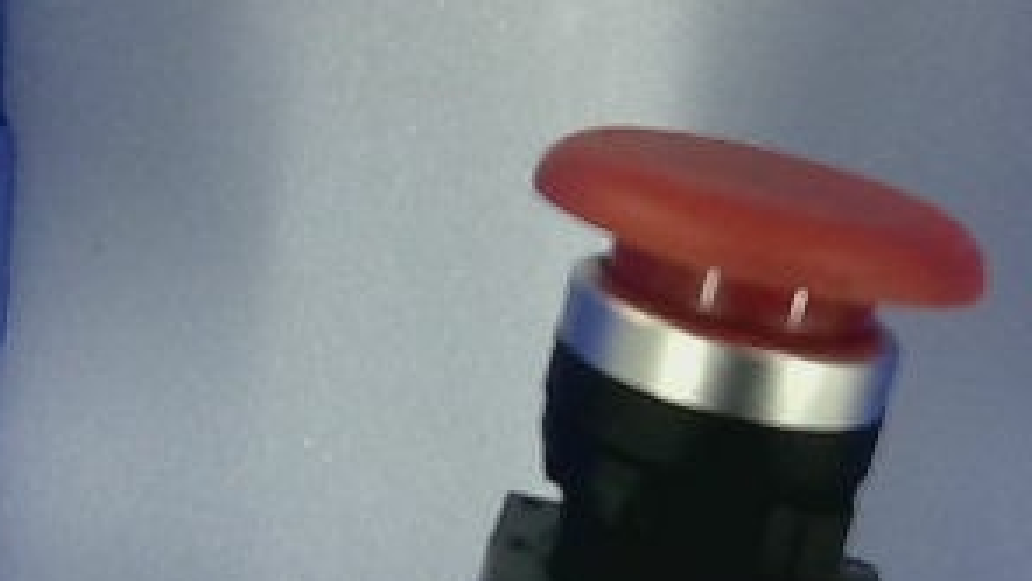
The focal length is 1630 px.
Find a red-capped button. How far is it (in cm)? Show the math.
Pixel: (739, 239)
Edges: (539, 190), (973, 299)
Apparent span = sqrt((973 - 539)^2 + (299 - 190)^2) = 447 px
Physical span: about 4.0 cm
Distance from the camera = focal length * physical span / apparent span = 1630 * 4.0 / 447 = 14.6 cm
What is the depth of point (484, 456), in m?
0.246
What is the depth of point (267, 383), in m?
0.242
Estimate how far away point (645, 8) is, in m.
0.234
